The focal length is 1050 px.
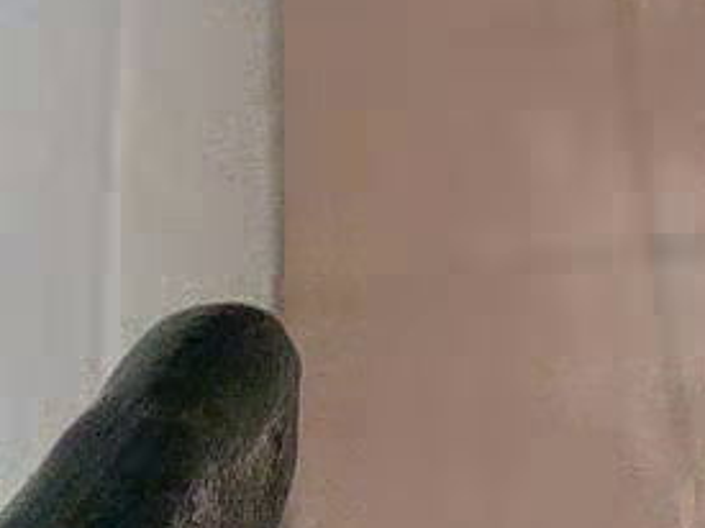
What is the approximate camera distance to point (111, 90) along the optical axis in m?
0.550

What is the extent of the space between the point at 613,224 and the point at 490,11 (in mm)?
214

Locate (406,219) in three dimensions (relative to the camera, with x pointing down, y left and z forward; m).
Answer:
(-0.035, -0.043, 0.834)

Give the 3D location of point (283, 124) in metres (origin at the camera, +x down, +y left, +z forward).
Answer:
(-0.112, 0.053, 0.878)

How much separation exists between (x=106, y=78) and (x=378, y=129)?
13.59 inches

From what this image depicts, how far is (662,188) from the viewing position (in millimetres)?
792

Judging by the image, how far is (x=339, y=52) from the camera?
893 millimetres

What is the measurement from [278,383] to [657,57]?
0.796 m

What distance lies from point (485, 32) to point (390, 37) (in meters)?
0.079

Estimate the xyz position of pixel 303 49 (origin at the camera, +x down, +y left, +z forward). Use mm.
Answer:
(-177, 37, 899)

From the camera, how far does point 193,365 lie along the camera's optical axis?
0.289ft

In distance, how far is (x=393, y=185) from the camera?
2.774 feet

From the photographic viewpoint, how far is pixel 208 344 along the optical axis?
9.3cm

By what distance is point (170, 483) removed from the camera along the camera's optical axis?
0.236ft

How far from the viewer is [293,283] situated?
0.839 m

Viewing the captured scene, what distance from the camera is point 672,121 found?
0.809 m

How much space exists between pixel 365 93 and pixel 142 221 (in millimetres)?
350

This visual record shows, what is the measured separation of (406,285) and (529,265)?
3.77 inches
